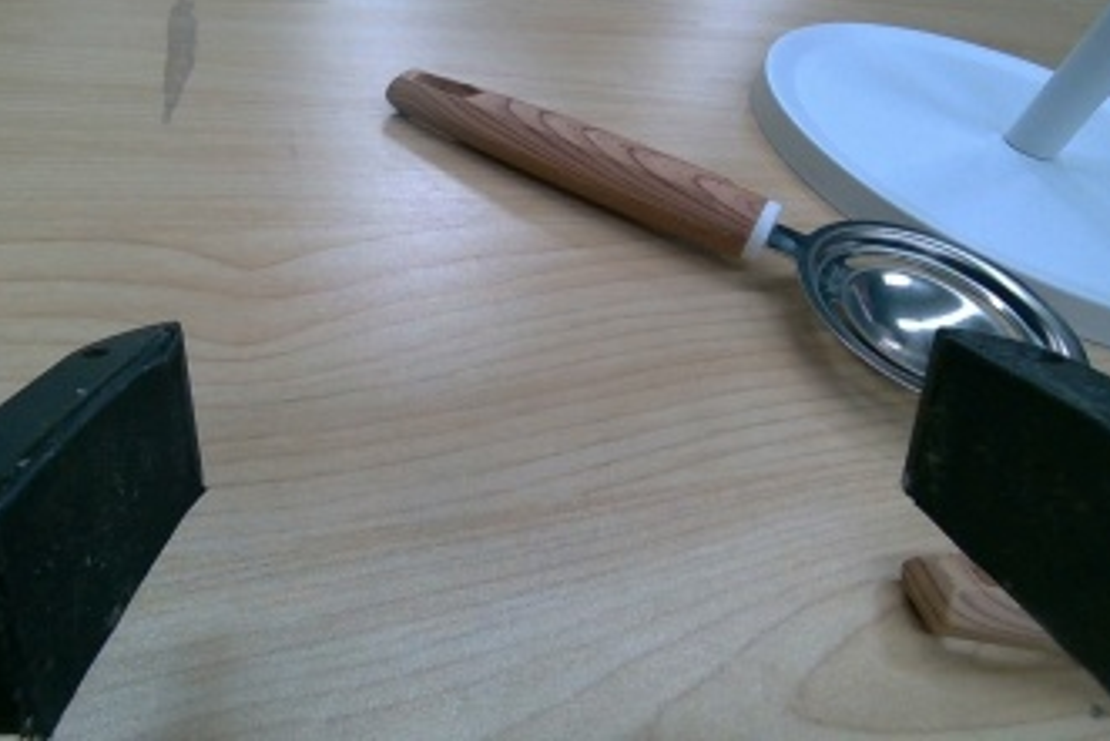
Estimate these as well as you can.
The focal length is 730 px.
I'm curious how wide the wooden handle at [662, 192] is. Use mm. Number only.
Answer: 18
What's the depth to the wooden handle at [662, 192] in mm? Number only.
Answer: 199
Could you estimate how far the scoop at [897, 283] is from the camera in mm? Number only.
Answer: 193
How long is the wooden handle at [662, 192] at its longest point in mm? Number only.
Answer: 121
